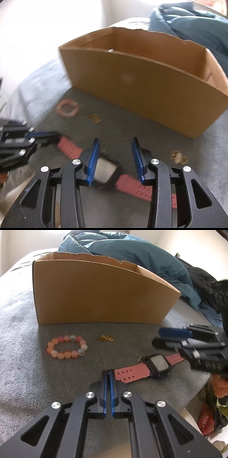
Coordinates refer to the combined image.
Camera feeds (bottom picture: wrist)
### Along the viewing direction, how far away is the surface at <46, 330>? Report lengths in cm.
approximately 15.4 centimeters

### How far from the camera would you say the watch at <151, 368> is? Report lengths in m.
approximately 0.159 meters

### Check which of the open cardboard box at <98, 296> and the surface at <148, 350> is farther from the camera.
the surface at <148, 350>

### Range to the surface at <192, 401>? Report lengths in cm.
approximately 15.5 centimeters

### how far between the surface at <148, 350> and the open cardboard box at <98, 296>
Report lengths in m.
approximately 0.131 meters

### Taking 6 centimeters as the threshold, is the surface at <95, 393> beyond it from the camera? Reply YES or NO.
YES

